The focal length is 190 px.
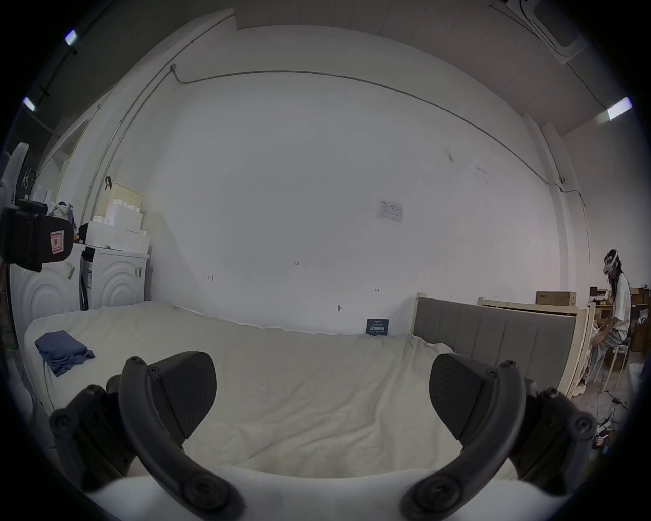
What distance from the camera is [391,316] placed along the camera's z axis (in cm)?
139.2

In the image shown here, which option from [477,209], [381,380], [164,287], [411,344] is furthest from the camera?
[477,209]

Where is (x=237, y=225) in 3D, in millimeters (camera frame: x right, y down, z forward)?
(-660, -268, 1332)

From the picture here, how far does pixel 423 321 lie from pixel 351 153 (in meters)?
1.436

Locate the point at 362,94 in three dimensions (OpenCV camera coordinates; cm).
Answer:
(40.1, -182.4, 157.0)

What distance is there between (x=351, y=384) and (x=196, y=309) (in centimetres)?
126.7

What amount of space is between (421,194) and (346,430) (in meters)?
1.732

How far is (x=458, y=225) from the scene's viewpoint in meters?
1.535

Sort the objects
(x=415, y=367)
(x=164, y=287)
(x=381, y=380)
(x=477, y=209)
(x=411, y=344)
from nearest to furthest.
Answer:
1. (x=381, y=380)
2. (x=415, y=367)
3. (x=411, y=344)
4. (x=164, y=287)
5. (x=477, y=209)

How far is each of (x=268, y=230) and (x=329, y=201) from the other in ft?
1.657

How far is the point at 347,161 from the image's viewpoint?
146.4cm

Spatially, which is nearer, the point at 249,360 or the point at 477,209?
the point at 249,360

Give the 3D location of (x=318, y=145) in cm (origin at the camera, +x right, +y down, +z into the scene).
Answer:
(-6.4, -98.5, 145.0)

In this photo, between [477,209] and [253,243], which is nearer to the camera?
[253,243]

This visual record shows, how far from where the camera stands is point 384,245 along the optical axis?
1.435m

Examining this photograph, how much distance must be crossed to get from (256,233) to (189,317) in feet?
2.459

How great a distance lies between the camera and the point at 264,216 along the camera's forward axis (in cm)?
135.8

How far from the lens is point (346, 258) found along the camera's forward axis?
1.395 m

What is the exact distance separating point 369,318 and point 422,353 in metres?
0.545

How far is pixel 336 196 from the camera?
142.7 cm

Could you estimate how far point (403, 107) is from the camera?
1612 millimetres

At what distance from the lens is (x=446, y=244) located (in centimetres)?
150.1

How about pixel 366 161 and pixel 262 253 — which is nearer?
pixel 262 253
